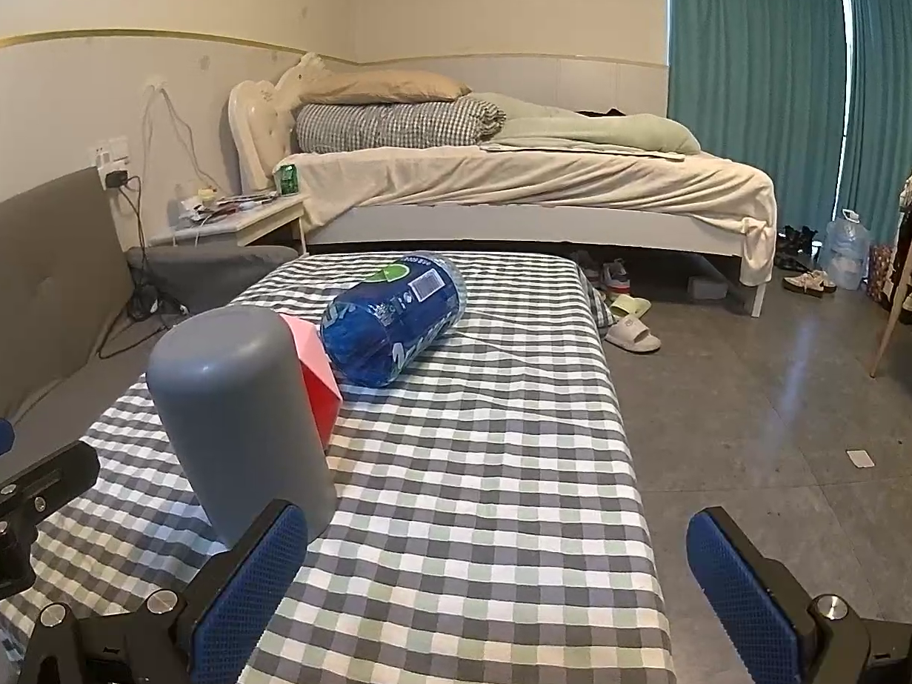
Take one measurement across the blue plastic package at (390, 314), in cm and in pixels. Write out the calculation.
Physical span ~ 6.4 cm
Edge pixels: (360, 283), (424, 350)
Apparent span = sqrt((424 - 360)**2 + (350 - 283)**2) = 93 px
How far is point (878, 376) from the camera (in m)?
1.28
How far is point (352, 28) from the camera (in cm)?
228.1
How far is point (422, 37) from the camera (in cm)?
241.3
